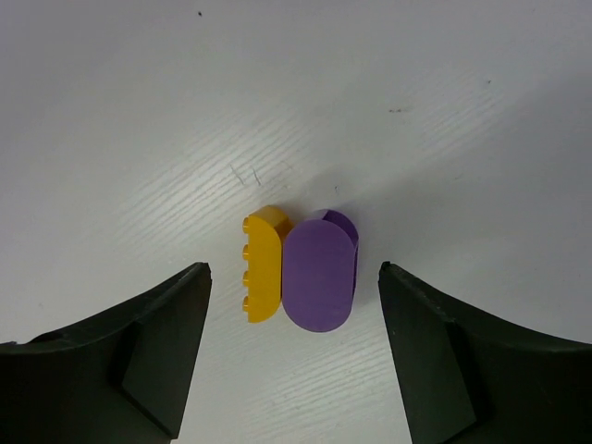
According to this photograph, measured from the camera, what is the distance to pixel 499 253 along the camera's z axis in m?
0.20

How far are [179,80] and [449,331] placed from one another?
0.678 feet

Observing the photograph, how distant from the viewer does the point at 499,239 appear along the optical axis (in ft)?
0.65

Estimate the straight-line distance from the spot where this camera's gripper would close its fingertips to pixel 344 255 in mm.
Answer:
46

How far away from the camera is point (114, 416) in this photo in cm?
7.4

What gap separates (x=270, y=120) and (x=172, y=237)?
0.10m

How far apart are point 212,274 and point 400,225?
0.410 feet

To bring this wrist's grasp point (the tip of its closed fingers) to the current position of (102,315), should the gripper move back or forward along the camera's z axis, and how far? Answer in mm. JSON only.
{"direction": "back", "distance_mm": 58}

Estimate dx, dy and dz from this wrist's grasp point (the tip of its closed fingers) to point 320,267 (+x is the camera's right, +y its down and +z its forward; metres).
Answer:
(0.014, 0.004, 0.042)

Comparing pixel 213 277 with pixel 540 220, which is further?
pixel 213 277

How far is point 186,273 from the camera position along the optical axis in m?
0.13

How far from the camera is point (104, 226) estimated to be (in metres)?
0.26

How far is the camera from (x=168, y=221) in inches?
9.60

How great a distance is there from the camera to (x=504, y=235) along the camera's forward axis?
7.70 inches

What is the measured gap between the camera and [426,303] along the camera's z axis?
0.320ft

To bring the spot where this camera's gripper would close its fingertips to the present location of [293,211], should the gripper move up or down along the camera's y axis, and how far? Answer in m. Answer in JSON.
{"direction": "up", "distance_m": 0.026}

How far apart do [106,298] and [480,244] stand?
256 millimetres

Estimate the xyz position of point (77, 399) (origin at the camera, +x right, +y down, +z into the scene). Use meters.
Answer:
(-0.037, 0.031, 0.062)

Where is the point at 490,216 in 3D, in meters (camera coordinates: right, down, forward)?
(0.107, -0.002, 0.195)

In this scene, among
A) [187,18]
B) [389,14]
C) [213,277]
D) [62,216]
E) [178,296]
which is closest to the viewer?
[178,296]

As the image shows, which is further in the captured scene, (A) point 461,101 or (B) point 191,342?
(A) point 461,101

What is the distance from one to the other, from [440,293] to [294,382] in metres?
0.17

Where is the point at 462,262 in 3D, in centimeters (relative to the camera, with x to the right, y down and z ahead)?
(9.5, 2.3, 20.4)

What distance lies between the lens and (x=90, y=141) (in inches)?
9.69

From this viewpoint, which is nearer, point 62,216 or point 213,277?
point 213,277

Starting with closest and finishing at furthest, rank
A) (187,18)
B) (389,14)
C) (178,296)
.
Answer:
(178,296) → (389,14) → (187,18)

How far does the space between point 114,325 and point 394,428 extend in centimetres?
21.6
